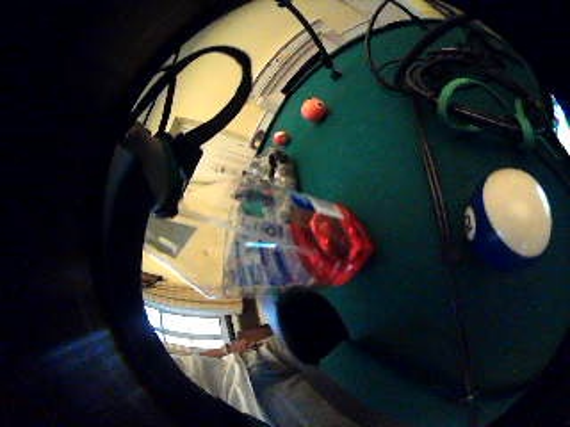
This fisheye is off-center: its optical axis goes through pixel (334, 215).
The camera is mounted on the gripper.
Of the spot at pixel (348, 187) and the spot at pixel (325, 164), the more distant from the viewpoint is the spot at pixel (325, 164).
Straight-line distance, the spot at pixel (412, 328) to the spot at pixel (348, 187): 164 millimeters.
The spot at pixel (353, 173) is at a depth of 176 millimeters.
